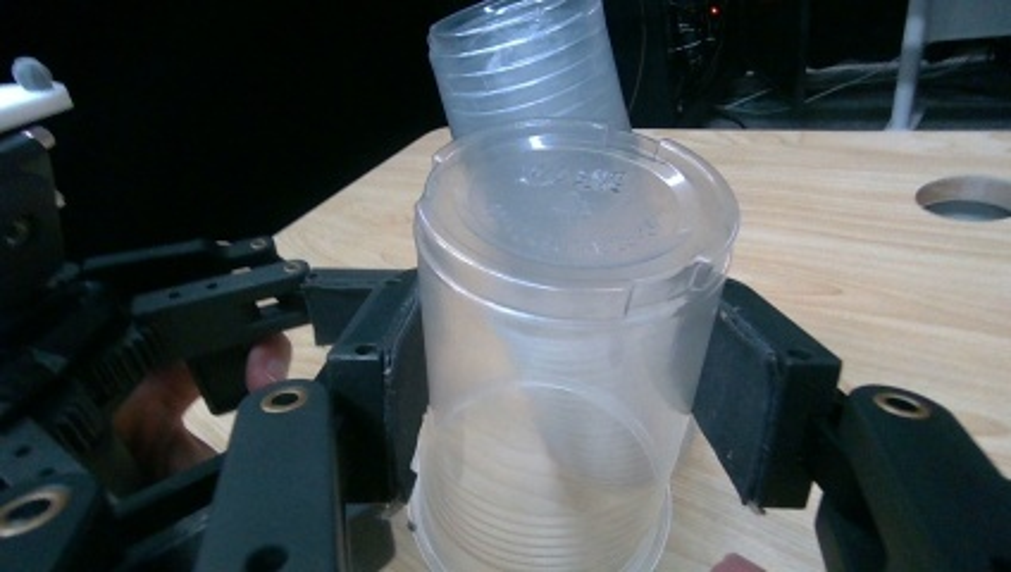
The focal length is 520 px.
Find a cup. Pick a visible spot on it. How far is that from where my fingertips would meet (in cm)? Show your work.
Where the fingertips would meet: at (545, 315), depth ≈ 11.2 cm
Cup: at (578, 215), depth ≈ 7.6 cm
Ahead = object depth − fingertip depth = 7.6 − 11.2 = -3.6 cm
Right of the fingertips ≈ 0.2 cm
Down from the fingertips ≈ -1.7 cm
Straight-line distance = √(ahead² + right² + down²) = √((-3.6)² + 0.2² + (-1.7)²) = 4.0 cm
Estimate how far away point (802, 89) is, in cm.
155.8
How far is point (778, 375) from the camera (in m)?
0.071
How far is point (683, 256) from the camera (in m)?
0.068
